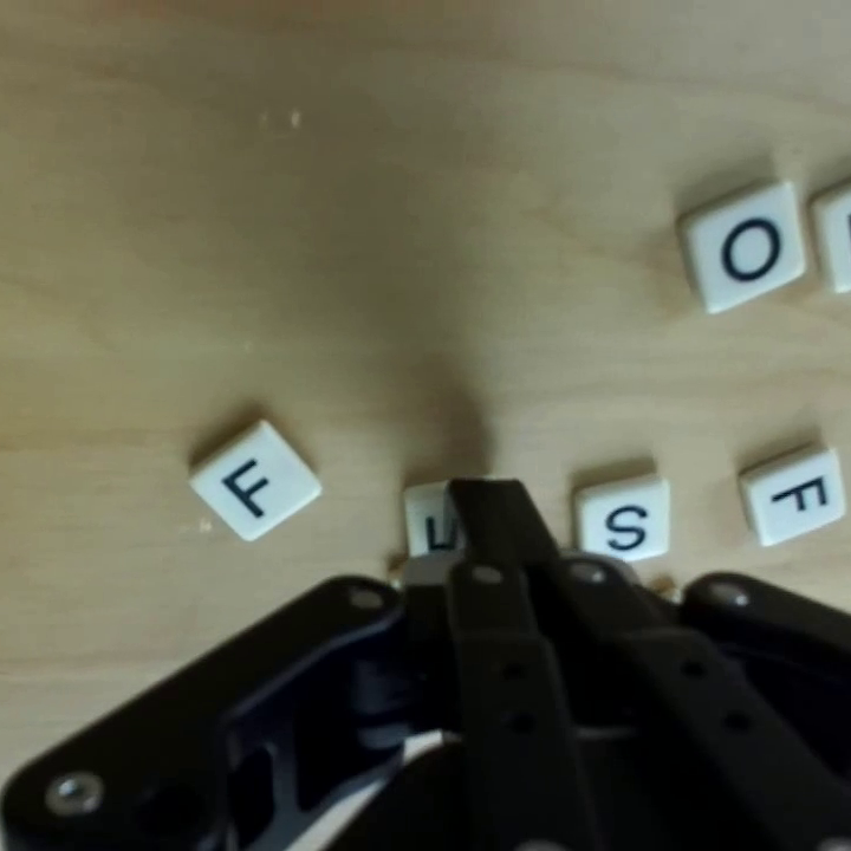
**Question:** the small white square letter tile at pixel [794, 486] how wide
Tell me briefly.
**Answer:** Around 0.8 inches, I'd say.

